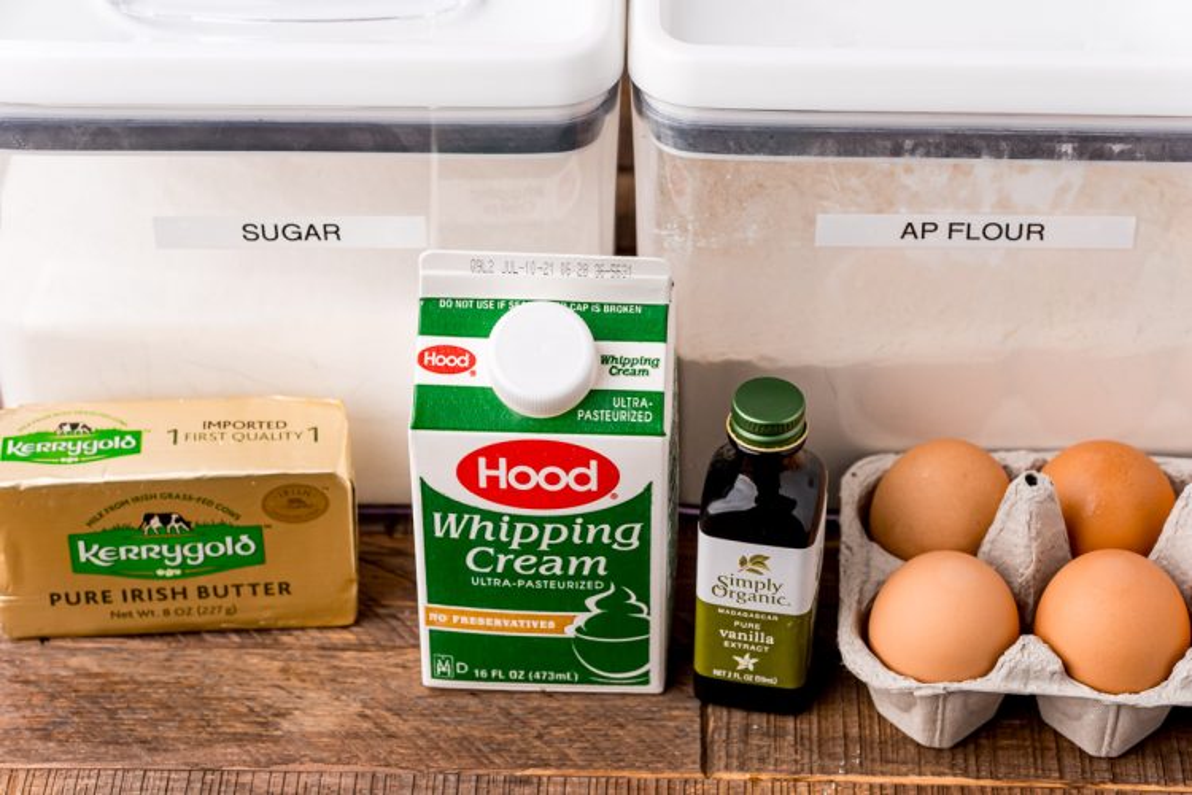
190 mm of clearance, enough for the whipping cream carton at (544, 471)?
yes
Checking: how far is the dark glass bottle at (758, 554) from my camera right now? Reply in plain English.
The camera depth at the dark glass bottle at (758, 554) is 678 mm.
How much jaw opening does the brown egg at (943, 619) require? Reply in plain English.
For the brown egg at (943, 619), the width is 44 mm.
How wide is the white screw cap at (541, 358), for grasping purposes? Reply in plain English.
The white screw cap at (541, 358) is approximately 31 mm in width.
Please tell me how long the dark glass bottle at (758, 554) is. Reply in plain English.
Judging from the image, the dark glass bottle at (758, 554) is about 97 mm long.
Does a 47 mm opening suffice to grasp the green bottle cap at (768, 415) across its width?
yes
